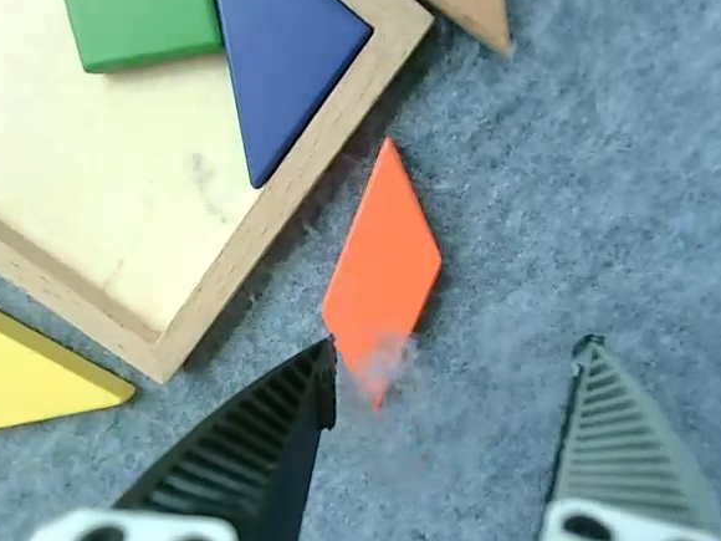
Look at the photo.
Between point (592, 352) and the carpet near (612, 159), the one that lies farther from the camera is the carpet near (612, 159).
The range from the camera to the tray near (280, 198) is 13.8 cm.
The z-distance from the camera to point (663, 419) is 9.4 cm.
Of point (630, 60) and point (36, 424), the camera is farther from point (36, 424).
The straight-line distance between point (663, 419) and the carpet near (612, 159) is 6.8 cm.
